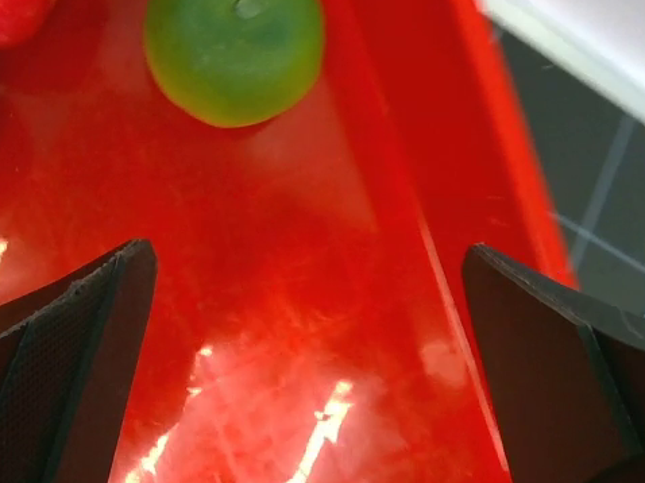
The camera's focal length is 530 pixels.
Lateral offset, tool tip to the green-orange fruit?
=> left 2.8 cm
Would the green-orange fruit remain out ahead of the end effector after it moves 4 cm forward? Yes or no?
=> yes
